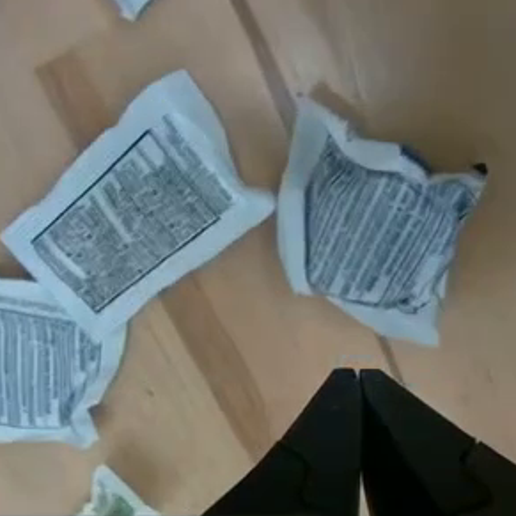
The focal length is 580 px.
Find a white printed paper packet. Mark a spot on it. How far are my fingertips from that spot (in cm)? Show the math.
Where the fingertips would meet: at (366, 403), depth ≈ 10.9 cm
White printed paper packet: at (146, 208), depth ≈ 12.3 cm
Forward = object depth − fingertip depth = 12.3 − 10.9 = 1.4 cm
Right of the fingertips ≈ -4.6 cm
Down from the fingertips ≈ -3.9 cm
Distance = √(forward² + right² + down²) = √(1.4² + (-4.6)² + (-3.9)²) = 6.2 cm
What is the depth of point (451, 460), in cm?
7.0
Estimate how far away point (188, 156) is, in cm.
11.6
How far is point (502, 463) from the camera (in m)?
0.069
